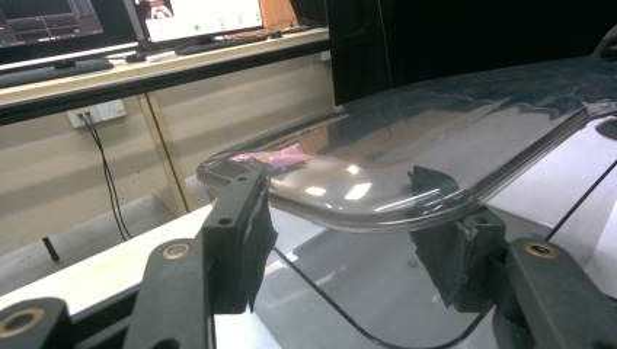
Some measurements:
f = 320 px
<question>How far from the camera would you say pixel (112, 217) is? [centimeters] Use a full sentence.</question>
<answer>The camera sees pixel (112, 217) at a depth of 160.3 centimeters.</answer>
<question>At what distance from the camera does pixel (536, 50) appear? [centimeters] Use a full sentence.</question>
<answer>Relative to the camera, pixel (536, 50) sits at a depth of 99.0 centimeters.</answer>
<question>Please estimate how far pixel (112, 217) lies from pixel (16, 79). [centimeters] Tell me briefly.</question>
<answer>Straight-line distance, pixel (112, 217) to pixel (16, 79): 73.0 centimeters.</answer>
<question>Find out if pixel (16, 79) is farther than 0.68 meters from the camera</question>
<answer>yes</answer>
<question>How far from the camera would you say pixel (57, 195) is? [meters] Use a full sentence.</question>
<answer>The estimated depth of pixel (57, 195) from the camera is 1.108 meters.</answer>
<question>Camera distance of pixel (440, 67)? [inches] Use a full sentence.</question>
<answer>From the lens, pixel (440, 67) is about 49.9 inches away.</answer>
